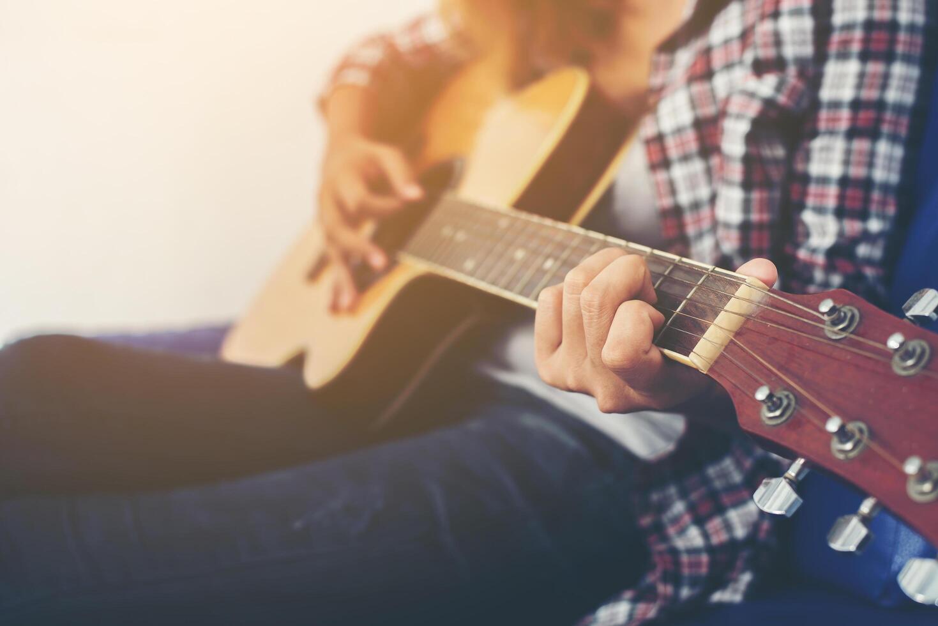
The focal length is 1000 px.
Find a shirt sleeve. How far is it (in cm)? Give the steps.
Position in the image: (401, 68)
Edges: (321, 106), (463, 35)
Apparent size = sqrt((463 - 321)**2 + (106 - 35)**2) = 159 px
Physical size ~ 18.9 cm
Depth = focal length * physical size / apparent size = 1000 * 18.9 / 159 = 118.9 cm
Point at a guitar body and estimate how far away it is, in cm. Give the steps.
Position in the image: (407, 297)
Edges: (303, 368), (590, 86)
Apparent size = sqrt((590 - 303)**2 + (368 - 86)**2) = 402 px
Physical size ~ 37.3 cm
Depth = focal length * physical size / apparent size = 1000 * 37.3 / 402 = 92.8 cm
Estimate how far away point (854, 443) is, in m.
0.509
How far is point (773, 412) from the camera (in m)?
0.537
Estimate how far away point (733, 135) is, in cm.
73.5
